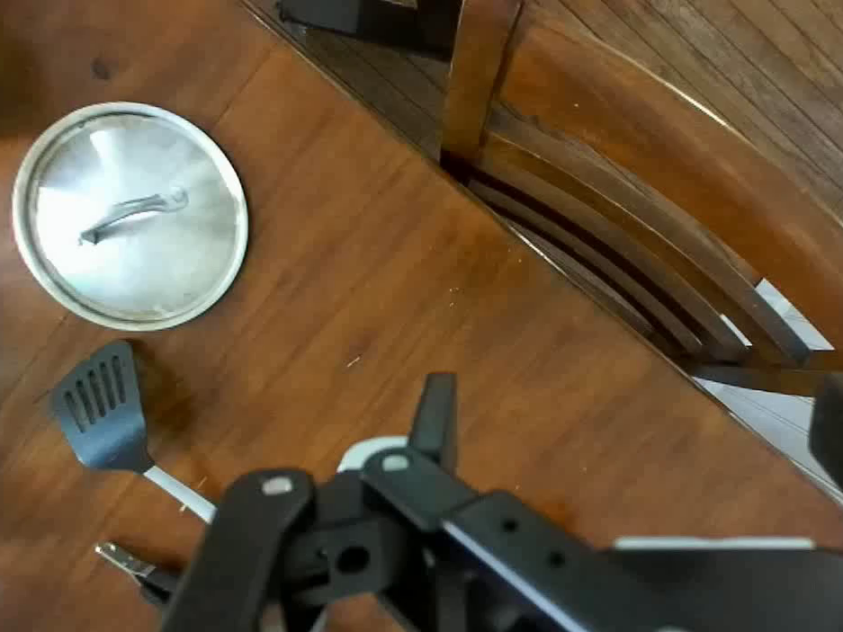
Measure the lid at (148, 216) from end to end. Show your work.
Real size: about 18.8 cm
Endpoints: (13, 216), (246, 216)
Apparent size = 246 - 13 = 233 px
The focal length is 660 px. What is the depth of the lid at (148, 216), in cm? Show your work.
Depth = focal length * real size / apparent size = 660 * 18.8 / 233 = 53.3 cm
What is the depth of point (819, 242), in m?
0.450
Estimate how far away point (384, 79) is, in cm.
129.8
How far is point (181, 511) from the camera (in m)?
0.604
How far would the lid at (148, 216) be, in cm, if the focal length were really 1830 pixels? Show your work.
Depth = focal length * real size / apparent size = 1830 * 18.8 / 233 = 147.7 cm
